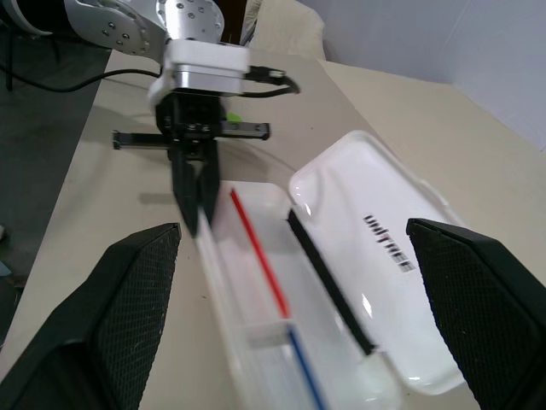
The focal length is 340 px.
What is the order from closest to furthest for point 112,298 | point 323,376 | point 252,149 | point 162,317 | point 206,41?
point 112,298, point 162,317, point 323,376, point 206,41, point 252,149

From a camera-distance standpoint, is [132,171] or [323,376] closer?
[323,376]

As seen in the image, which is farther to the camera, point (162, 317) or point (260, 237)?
point (260, 237)

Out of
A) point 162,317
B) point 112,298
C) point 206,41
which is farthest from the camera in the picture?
point 206,41

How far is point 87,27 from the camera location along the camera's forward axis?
270 millimetres

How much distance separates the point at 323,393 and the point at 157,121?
8.73 inches

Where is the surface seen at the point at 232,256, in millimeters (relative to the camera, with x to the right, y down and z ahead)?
(-27, 39, 254)

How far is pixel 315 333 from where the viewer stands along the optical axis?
0.711 feet

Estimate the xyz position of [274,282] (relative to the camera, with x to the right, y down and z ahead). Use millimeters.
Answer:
(4, 56, 244)

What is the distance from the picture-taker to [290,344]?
0.207m

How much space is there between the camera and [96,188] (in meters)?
0.271

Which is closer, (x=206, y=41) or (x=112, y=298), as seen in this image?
(x=112, y=298)

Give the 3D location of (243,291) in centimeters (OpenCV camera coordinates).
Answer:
(-1.7, 6.0, 23.2)

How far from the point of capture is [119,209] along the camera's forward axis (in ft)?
0.847

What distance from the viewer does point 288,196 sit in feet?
1.123

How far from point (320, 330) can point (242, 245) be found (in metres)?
0.087

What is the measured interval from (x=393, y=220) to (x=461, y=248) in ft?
0.532

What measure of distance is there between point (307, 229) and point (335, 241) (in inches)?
1.14

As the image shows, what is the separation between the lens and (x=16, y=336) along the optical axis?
0.184 meters

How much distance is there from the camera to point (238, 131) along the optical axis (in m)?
0.278

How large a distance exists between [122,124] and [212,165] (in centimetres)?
14.5

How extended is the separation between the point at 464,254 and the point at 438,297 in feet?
0.054

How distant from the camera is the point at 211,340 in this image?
20.7 cm
